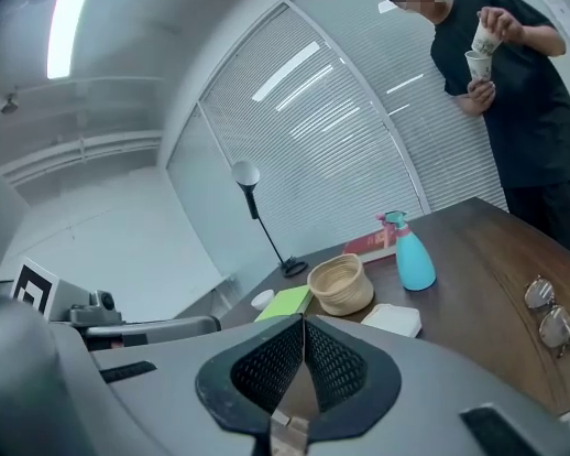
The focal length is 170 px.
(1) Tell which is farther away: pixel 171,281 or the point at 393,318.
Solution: Pixel 171,281.
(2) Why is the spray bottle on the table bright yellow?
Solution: It isn't yellow; the bottle is light blue.
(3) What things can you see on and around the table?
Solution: I can see a desk lamp, a woven basket, a spray bottle, a pair of glasses, a green item, a small white item, a red item, and a person holding paper cups.
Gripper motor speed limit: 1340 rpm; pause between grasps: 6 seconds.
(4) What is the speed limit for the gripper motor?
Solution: 1340 rpm.
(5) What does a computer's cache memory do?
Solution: It keeps frequently used data close to the processor so it can be reached more quickly.
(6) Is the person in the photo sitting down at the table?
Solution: No, they're standing.
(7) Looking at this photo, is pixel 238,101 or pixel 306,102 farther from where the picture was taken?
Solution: Pixel 238,101.
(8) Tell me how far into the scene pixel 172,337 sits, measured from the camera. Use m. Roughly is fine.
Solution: About 0.10 meters.
